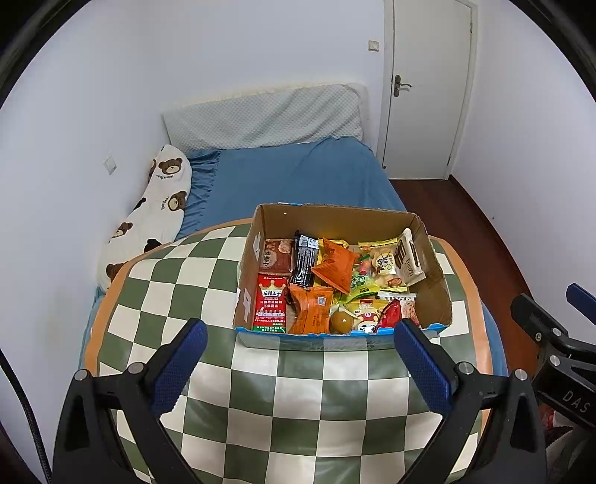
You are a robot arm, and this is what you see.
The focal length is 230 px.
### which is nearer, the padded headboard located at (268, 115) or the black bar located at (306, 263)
The black bar

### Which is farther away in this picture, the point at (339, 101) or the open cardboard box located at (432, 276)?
The point at (339, 101)

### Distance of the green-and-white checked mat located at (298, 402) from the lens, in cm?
Approximately 31.7 cm

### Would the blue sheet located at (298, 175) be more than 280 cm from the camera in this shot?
No

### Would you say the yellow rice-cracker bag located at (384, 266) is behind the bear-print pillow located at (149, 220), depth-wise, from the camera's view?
No

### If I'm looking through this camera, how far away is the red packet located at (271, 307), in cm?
Approximately 39.5 cm

